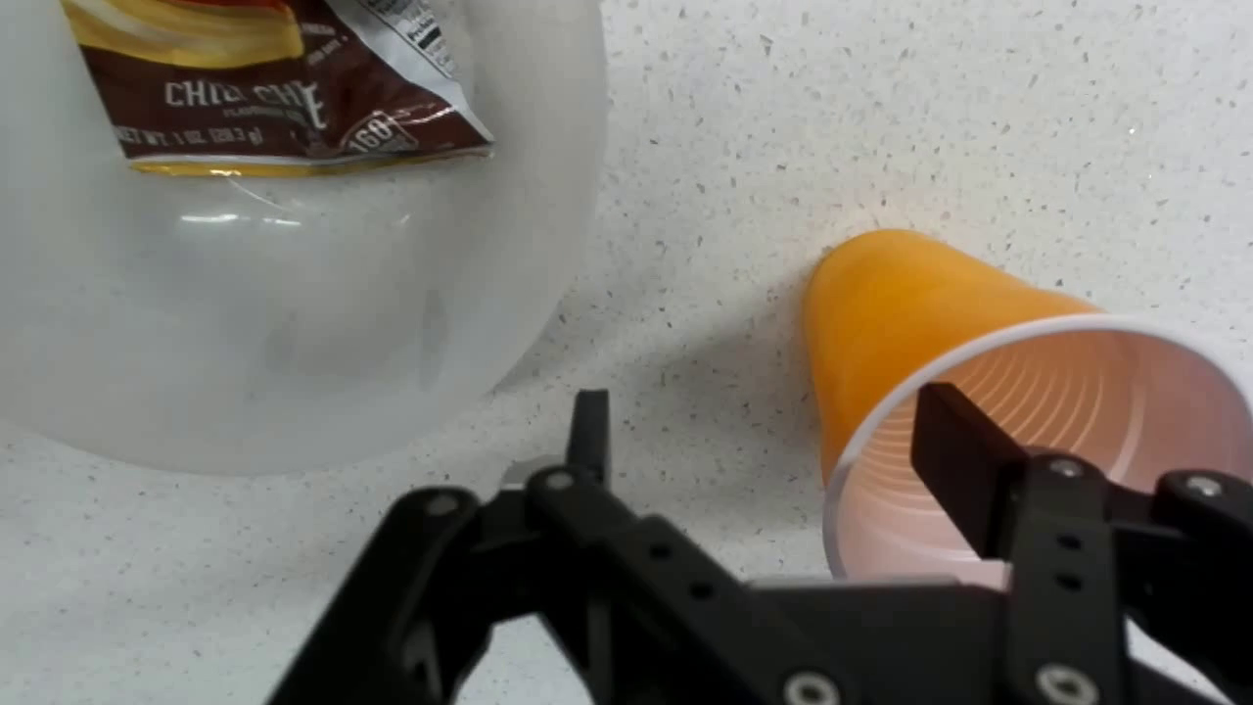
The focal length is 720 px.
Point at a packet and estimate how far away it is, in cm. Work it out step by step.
Pixel: (255, 86)
Endpoints: (97, 88), (461, 88)
Size in the image = 461 - 97 = 364 px
Actual size ≈ 10.8 cm
Depth = focal length · actual size / size in the image = 720 · 10.8 / 364 = 21.4 cm
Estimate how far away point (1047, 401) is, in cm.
20.4
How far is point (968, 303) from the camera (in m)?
0.16
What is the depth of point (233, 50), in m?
0.20
